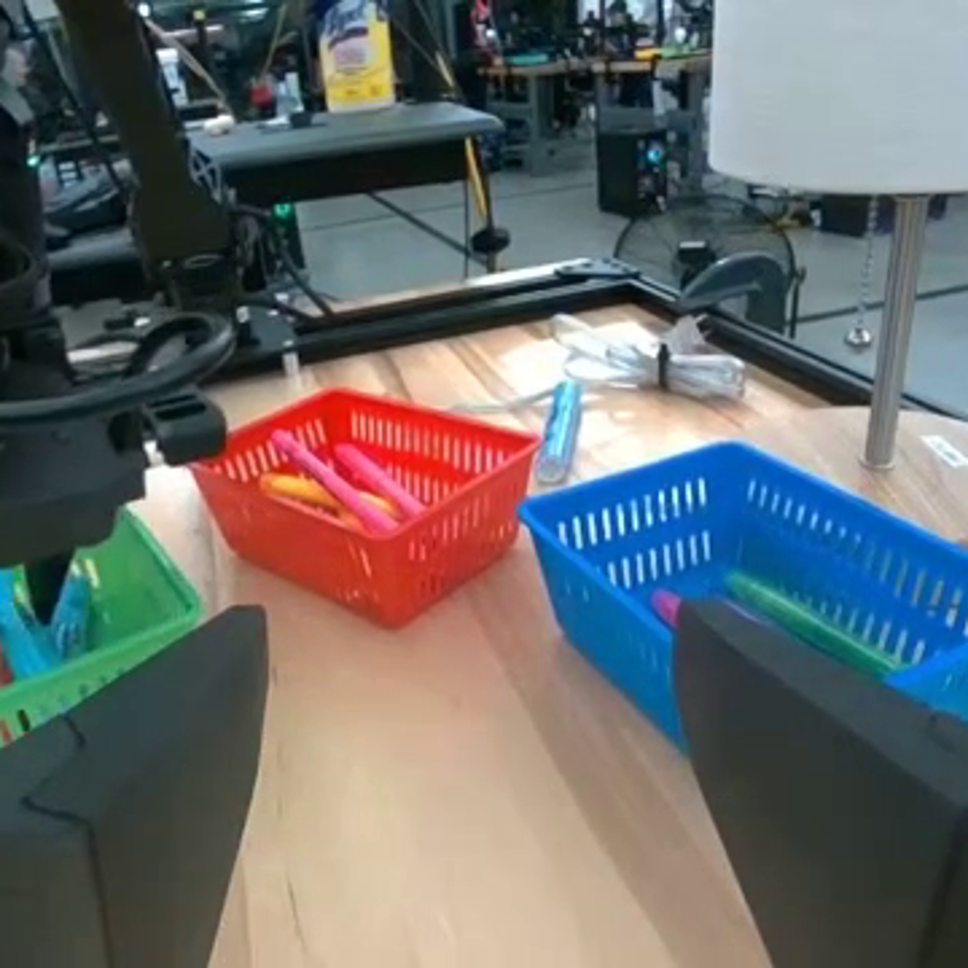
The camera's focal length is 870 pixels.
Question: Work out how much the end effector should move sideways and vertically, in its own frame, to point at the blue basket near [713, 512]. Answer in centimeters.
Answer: Right by 13.2 cm and down by 8.9 cm.

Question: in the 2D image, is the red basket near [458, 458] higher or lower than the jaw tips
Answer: Higher.

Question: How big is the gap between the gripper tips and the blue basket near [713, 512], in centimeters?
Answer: 30.8 cm.

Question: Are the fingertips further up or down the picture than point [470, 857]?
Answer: Up.

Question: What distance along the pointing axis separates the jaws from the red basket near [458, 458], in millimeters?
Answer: 334 mm.

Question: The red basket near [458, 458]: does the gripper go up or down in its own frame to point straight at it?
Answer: Down.

